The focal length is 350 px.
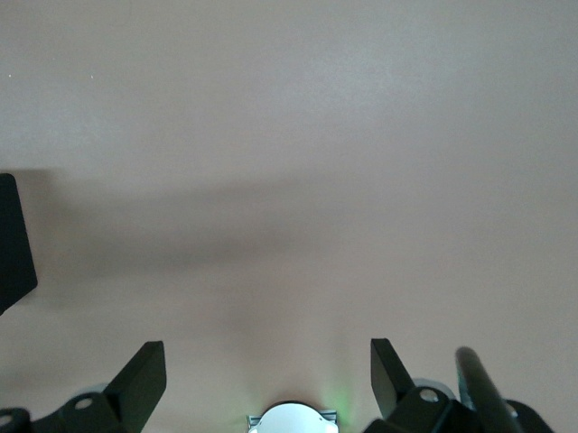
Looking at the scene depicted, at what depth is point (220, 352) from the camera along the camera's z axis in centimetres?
70.3

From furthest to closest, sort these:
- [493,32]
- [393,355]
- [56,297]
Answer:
[56,297]
[493,32]
[393,355]

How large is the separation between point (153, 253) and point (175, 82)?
309mm

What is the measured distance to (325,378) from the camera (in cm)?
71.0

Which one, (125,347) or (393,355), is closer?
(393,355)

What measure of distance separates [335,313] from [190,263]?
0.956 ft

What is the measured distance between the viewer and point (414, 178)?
23.44 inches

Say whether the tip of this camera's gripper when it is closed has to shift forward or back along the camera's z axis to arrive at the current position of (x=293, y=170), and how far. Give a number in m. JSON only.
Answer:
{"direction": "forward", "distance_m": 0.437}

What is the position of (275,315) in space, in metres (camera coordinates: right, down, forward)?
(-0.030, 0.188, 0.676)

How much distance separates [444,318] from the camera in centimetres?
66.2

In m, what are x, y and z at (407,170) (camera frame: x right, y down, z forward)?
(0.198, -0.080, 0.593)

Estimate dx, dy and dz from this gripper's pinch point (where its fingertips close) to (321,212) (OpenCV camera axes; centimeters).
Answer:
(6.3, -6.9, 45.4)

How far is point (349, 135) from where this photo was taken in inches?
22.89

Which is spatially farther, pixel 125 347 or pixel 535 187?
pixel 125 347

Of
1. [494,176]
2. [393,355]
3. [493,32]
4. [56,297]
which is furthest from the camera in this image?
[56,297]

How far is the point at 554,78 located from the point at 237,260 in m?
0.60

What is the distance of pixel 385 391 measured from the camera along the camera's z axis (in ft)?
0.42

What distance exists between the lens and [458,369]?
141 millimetres

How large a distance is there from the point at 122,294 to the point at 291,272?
33.4 cm

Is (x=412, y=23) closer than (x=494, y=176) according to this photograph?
Yes

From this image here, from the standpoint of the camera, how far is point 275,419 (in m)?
0.69

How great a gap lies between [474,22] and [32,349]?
1019 millimetres

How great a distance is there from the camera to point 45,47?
563 millimetres

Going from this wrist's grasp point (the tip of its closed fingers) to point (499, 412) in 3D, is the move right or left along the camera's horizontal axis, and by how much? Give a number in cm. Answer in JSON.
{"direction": "right", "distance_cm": 6.7}

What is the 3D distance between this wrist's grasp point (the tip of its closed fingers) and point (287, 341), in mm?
558

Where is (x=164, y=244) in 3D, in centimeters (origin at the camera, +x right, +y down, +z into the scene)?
(-23.4, 4.8, 64.6)

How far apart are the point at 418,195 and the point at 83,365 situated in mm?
754
